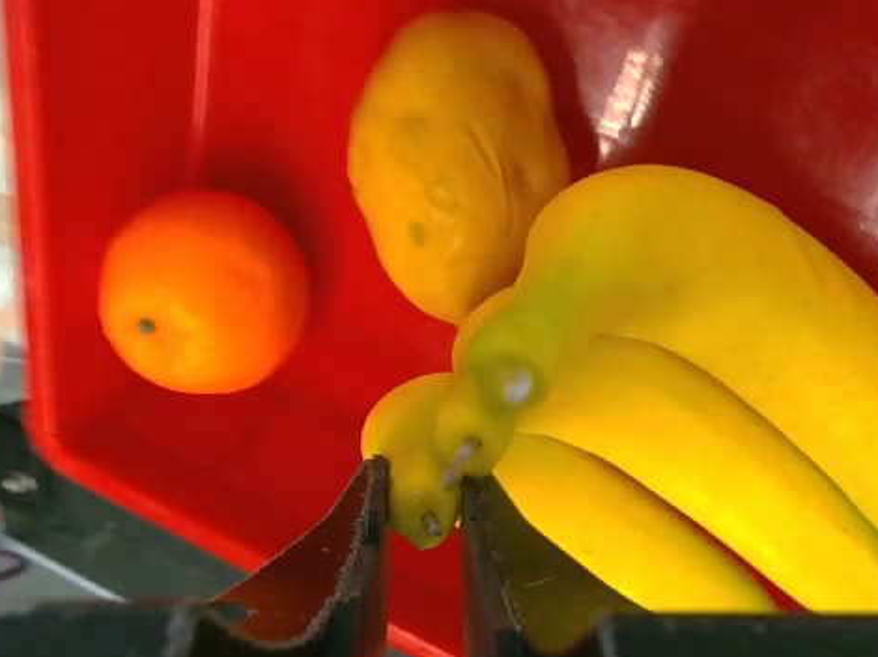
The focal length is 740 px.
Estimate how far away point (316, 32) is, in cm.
26.0
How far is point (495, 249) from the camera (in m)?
0.217
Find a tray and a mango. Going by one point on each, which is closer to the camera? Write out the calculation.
Tray: pixel (107, 88), depth ~ 25.2 cm
Mango: pixel (451, 152), depth ~ 20.7 cm
Compare the depths: 20.7 < 25.2
Closer: mango
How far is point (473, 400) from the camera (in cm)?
13.9
